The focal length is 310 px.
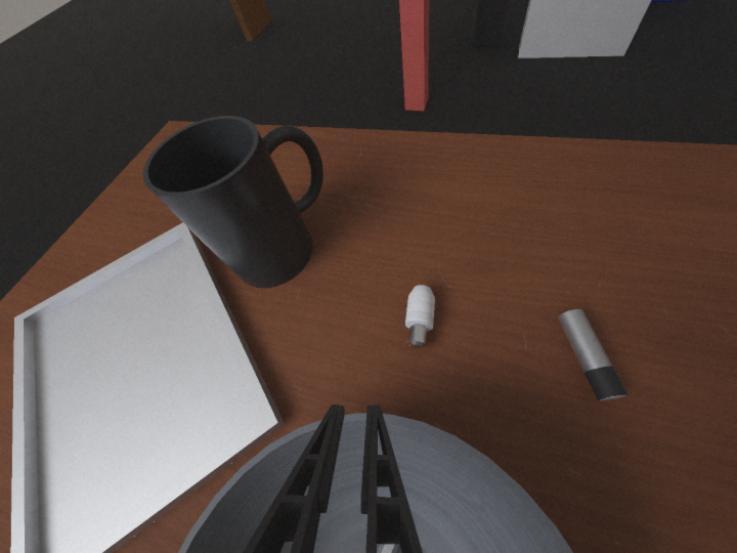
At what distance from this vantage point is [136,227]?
1.011ft

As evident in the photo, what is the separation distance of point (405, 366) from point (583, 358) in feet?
0.333

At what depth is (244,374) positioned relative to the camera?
201 millimetres

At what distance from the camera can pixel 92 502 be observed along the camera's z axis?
7.20 inches

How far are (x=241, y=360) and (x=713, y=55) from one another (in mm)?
2044

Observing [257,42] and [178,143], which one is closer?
[178,143]

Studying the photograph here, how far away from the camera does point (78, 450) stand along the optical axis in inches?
7.88

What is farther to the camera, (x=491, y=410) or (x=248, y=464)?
(x=491, y=410)

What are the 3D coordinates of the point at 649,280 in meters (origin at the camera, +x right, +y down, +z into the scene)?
(0.185, 0.002, 0.202)

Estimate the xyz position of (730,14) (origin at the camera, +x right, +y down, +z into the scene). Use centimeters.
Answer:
(160.9, -116.3, 136.6)

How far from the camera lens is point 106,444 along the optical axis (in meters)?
0.199

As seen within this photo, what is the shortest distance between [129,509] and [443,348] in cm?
20.8

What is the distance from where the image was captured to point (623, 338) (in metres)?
0.186

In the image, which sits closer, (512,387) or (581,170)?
(512,387)

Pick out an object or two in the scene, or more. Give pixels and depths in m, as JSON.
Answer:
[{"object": "battery", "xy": [592, 355], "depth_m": 0.172}, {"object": "plug", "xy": [420, 315], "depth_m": 0.195}, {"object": "mug", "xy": [241, 201], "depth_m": 0.174}, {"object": "tray", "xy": [128, 398], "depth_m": 0.213}]

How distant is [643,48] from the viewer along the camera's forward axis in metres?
1.339

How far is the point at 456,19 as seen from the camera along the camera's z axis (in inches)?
68.57

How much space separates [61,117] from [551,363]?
2.827 m
